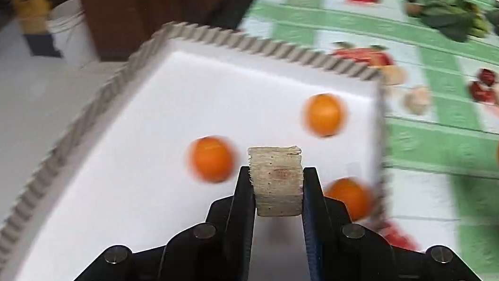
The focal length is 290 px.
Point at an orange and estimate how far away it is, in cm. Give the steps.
Pixel: (325, 111)
Edges: (325, 93), (325, 136)
Span in pixels = 136 - 93 = 43 px
True span ≈ 3.4 cm
Distance from the camera = focal length × true span / span in pixels = 290 × 3.4 / 43 = 22.9 cm
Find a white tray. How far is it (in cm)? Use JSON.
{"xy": [115, 181], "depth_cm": 19.0}
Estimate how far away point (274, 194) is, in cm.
10.7
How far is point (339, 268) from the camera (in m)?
0.068
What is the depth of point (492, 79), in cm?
29.1
